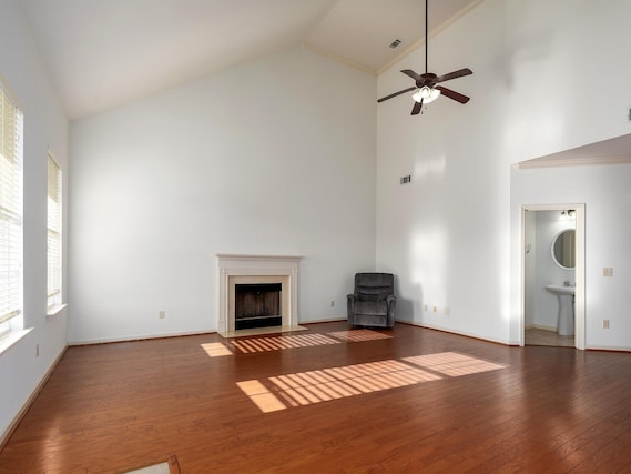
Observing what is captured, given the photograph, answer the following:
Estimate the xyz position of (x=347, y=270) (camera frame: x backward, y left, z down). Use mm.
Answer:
(-7429, -625, 643)

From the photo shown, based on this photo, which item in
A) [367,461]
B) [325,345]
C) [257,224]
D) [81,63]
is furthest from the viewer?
[257,224]

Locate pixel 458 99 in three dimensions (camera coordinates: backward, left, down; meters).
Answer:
(-4.76, -1.78, -1.71)

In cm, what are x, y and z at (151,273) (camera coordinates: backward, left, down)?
(-570, 239, 53)

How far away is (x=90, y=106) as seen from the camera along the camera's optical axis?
501 centimetres

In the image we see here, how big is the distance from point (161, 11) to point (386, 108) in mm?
4975

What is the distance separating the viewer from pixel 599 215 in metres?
5.07

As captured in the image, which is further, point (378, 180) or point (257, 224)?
point (378, 180)

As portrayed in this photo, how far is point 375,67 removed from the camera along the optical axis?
302 inches

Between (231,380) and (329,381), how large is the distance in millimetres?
992

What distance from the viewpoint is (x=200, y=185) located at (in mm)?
6090

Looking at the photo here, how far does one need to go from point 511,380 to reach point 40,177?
16.3ft

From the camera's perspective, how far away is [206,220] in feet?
20.1

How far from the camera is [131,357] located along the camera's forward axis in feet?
15.5

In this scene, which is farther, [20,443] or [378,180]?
[378,180]

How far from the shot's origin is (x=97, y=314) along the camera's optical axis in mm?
5392

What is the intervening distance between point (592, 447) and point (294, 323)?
4.79m

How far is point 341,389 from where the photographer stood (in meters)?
3.65

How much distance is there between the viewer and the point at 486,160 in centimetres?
570

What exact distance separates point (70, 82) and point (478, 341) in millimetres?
6100

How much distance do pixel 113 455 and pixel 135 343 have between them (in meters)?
3.20

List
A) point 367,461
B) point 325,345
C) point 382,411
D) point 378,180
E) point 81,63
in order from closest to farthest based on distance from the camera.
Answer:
point 367,461
point 382,411
point 81,63
point 325,345
point 378,180

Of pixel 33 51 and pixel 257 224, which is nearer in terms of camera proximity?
pixel 33 51
